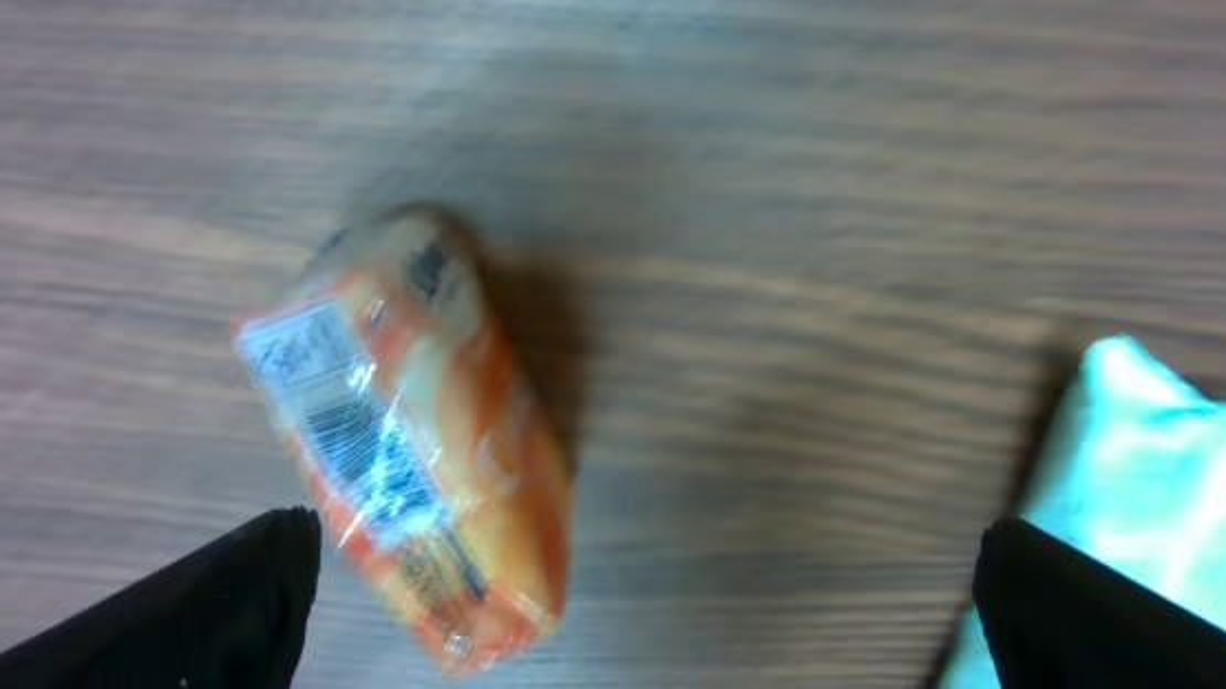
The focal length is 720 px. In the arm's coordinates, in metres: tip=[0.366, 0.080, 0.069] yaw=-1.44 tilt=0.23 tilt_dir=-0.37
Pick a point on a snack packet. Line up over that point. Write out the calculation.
Snack packet: at (405, 416)
Spot straight below the gripper: (613, 365)
Gap right in the picture ~ -0.036 m
Gap up in the picture ~ 0.011 m, after correcting for the viewing angle (in raw pixels, the point is below the landing spot)
Picture right, in the arm's axes = (cos(yaw), sin(yaw)) = (cos(-1.44), sin(-1.44)) = (0.130, -0.991)
Picture up, in the arm's axes = (-sin(yaw), cos(yaw)) = (0.991, 0.130)
Move = gap right * picture right + gap up * picture up = -0.036 * (0.130, -0.991) + 0.011 * (0.991, 0.130) = (0.006, 0.037) m
New position = tip + move = (0.366, 0.080) + (0.006, 0.037) = (0.372, 0.117) m
Distance to move = sqrt(0.006**2 + 0.037**2) = 0.037 m
Already lined up (within 0.02 m)? 0.037 >= 0.02, so no
